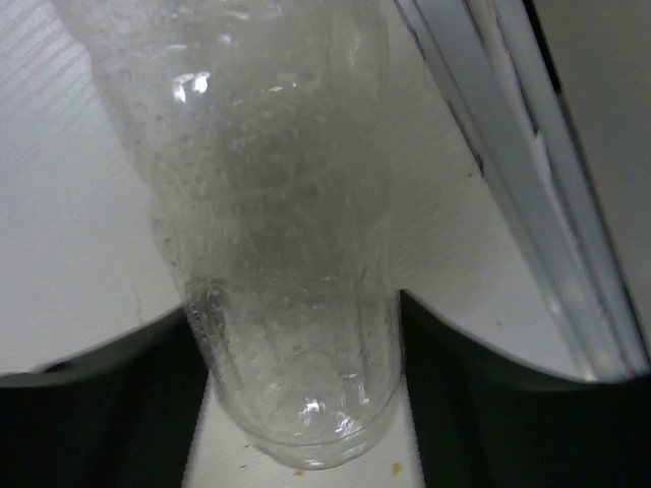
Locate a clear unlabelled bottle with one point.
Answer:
(275, 202)

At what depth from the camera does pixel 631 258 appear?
18.3 centimetres

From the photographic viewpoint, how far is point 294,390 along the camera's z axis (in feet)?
0.504

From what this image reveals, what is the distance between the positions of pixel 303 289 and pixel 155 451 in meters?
0.067

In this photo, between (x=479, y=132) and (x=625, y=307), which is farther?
(x=625, y=307)

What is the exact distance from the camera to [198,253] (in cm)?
13.1

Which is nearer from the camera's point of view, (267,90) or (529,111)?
(267,90)

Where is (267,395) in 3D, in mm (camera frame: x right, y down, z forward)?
(-23, 56, 152)

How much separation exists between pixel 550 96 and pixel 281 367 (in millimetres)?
135

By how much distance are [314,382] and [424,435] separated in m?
0.066

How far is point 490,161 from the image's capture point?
141 mm

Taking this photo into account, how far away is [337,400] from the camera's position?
0.162 metres

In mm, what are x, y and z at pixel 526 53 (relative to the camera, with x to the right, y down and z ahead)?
(64, -63, 126)

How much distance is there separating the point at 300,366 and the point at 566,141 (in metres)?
0.130

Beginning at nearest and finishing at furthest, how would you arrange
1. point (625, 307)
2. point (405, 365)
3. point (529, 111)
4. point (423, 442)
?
point (423, 442)
point (405, 365)
point (529, 111)
point (625, 307)

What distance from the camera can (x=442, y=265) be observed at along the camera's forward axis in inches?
6.44

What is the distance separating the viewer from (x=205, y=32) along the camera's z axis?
3.92 inches

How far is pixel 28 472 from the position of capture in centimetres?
5.5
